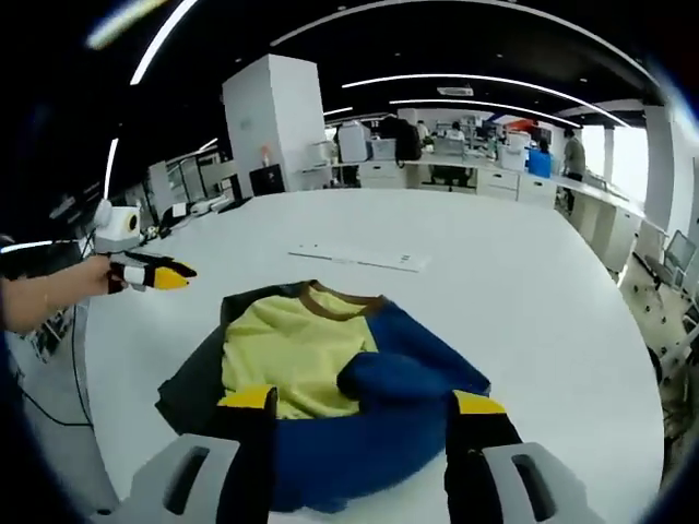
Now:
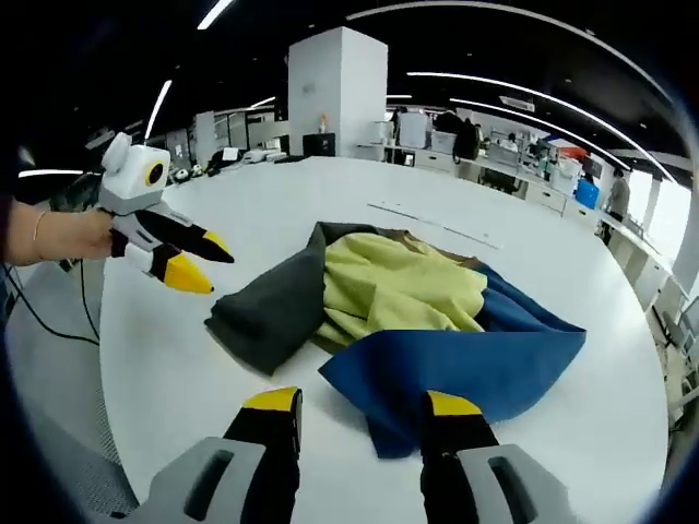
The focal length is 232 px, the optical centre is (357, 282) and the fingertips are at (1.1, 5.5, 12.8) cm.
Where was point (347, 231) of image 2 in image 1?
[253, 300]
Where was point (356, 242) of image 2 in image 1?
[260, 309]
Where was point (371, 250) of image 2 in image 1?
[271, 317]
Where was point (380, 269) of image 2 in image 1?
[277, 336]
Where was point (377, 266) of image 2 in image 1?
[276, 333]
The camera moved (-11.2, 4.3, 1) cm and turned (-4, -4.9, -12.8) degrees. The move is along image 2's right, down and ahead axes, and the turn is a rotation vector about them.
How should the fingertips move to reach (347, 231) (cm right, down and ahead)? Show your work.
Match in image 1: (253, 300)
Lens distortion: too large to triangulate
Estimated depth ≈ 32.2 cm
Right of the camera = (x - centre x) · depth / focal length = (347 - 357) · 32.2 / 232 = -1.4 cm
Down from the camera = (y - centre y) · depth / focal length = (231 - 282) · 32.2 / 232 = -7.1 cm
Offset = (right, down, depth) - fingertips = (-1.4, -7.1, 32.2) - (1.1, 5.5, 12.8) = (-2.5, -12.6, 19.4) cm
Between the fingers? no
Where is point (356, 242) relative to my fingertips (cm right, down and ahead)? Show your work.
Match in image 1: (260, 309)
Lens distortion: too large to triangulate
Estimated depth ≈ 28.2 cm
Right of the camera = (x - centre x) · depth / focal length = (356 - 357) · 28.2 / 232 = -0.1 cm
Down from the camera = (y - centre y) · depth / focal length = (242 - 282) · 28.2 / 232 = -4.9 cm
Offset = (right, down, depth) - fingertips = (-0.1, -4.9, 28.2) - (1.1, 5.5, 12.8) = (-1.2, -10.4, 15.4) cm
Between the fingers? no
